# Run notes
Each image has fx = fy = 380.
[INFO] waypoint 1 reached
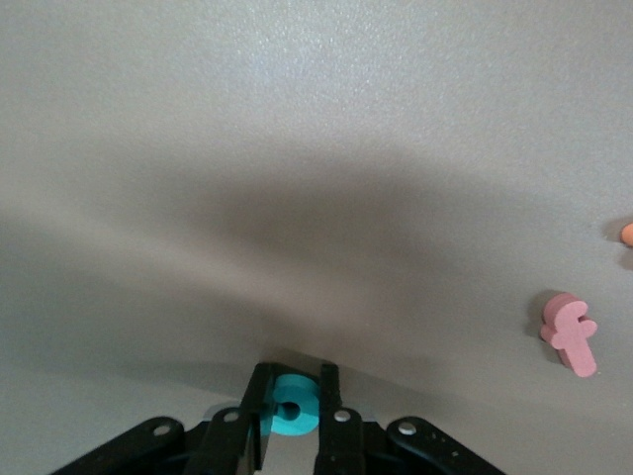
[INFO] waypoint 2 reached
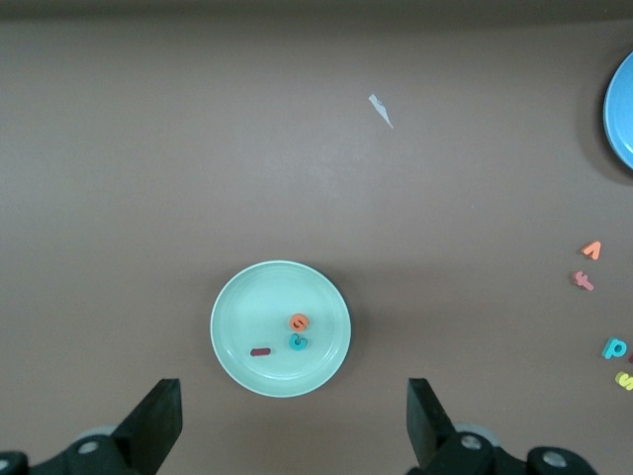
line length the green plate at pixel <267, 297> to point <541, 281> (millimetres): 396
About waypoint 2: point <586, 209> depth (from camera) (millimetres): 539
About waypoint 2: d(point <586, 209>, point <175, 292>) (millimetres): 603
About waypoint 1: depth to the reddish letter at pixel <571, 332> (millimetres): 140
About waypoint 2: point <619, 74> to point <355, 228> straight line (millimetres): 403
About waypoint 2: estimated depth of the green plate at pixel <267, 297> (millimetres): 553
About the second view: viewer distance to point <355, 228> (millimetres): 547
